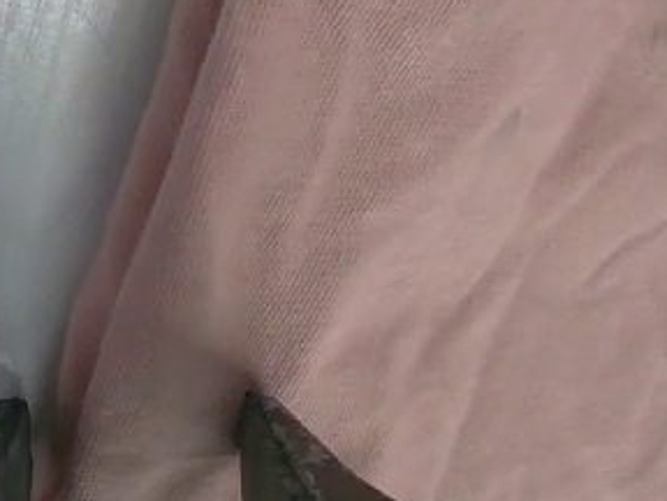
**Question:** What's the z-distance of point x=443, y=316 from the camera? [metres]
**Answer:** ~0.170 metres

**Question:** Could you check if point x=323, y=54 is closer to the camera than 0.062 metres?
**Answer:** no

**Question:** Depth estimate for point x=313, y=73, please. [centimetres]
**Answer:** ~13.6 centimetres

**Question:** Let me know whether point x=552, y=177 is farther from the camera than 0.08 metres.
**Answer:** yes

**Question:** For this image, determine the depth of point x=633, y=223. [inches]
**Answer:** ~7.3 inches

